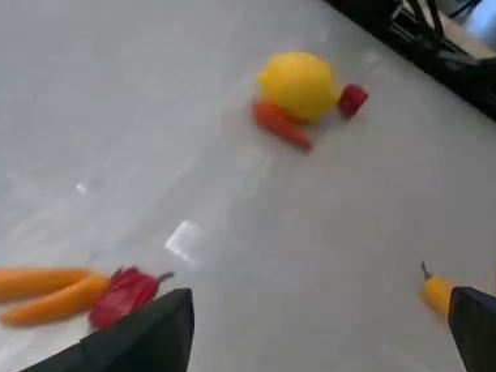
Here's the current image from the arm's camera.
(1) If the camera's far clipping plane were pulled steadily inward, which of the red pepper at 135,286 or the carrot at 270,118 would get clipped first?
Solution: the carrot
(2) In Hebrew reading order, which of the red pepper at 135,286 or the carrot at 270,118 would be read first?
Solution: the carrot
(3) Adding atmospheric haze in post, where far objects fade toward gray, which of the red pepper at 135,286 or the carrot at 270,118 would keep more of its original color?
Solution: the red pepper
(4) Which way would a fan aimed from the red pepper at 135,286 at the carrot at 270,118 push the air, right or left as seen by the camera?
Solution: right
